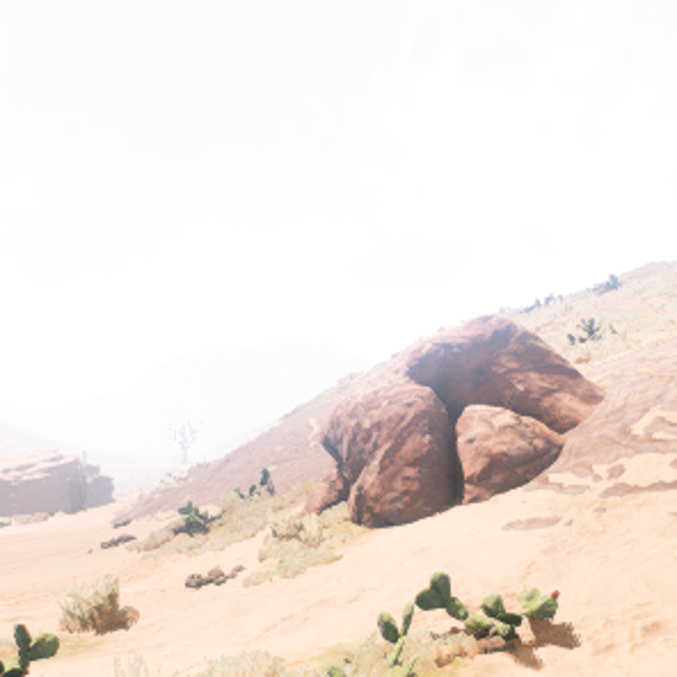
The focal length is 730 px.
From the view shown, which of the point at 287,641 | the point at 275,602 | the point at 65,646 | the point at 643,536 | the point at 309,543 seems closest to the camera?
the point at 287,641

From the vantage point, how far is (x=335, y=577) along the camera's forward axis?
671 cm

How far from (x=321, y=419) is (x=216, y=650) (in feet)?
38.0

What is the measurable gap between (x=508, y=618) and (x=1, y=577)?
366 inches

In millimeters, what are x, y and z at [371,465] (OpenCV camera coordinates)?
(418, 1621, 8900)

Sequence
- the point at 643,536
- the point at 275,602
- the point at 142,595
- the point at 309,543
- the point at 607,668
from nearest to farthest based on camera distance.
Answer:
the point at 607,668 → the point at 643,536 → the point at 275,602 → the point at 142,595 → the point at 309,543

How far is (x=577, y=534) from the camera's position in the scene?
6.22m

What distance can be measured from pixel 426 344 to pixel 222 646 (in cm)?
601

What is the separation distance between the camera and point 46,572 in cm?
1087

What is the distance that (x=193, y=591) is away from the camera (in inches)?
292

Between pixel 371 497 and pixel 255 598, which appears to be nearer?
pixel 255 598

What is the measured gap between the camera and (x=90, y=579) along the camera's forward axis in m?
9.40

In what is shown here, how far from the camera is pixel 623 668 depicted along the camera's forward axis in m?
3.45

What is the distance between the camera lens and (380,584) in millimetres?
6039

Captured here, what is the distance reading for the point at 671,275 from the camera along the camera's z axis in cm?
1789

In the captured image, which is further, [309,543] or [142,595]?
[309,543]

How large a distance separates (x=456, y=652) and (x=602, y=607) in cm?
117

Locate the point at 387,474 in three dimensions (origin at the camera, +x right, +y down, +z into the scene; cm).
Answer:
(60, 170, 870)

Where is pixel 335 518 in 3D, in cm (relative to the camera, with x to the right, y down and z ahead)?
(-4, 243, 943)

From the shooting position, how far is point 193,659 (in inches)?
182

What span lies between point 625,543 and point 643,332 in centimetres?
829

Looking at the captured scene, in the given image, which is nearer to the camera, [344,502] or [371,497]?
[371,497]

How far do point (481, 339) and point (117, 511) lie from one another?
61.8 ft
